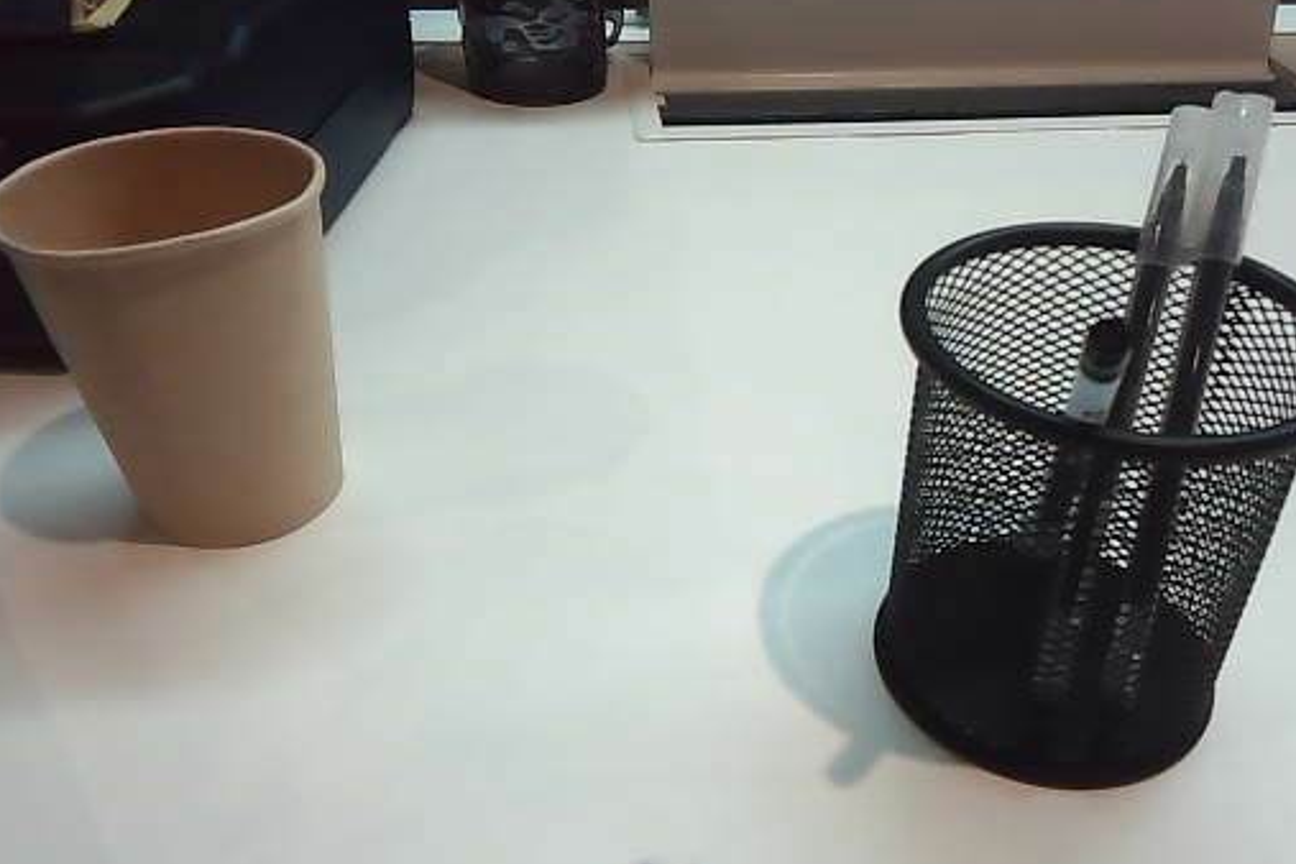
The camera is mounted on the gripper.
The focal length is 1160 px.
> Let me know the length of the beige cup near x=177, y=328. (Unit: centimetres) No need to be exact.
11 cm
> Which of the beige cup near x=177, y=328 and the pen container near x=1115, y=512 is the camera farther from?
the beige cup
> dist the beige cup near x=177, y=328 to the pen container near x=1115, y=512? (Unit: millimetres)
213 mm
